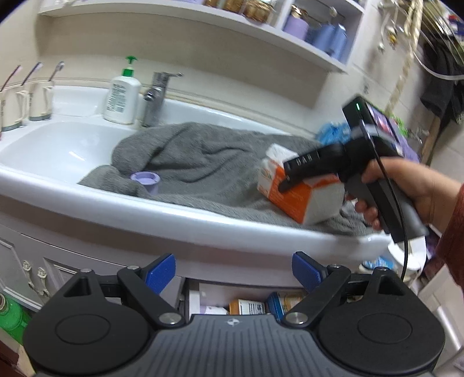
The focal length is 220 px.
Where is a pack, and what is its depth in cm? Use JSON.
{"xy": [301, 200], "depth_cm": 31.5}
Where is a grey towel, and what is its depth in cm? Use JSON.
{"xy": [203, 162], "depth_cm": 55.0}
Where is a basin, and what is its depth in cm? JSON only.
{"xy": [58, 145], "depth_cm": 40.8}
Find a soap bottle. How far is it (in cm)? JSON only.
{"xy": [123, 92], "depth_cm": 46.6}
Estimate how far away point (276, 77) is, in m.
0.573
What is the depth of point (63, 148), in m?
0.422
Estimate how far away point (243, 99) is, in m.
0.606
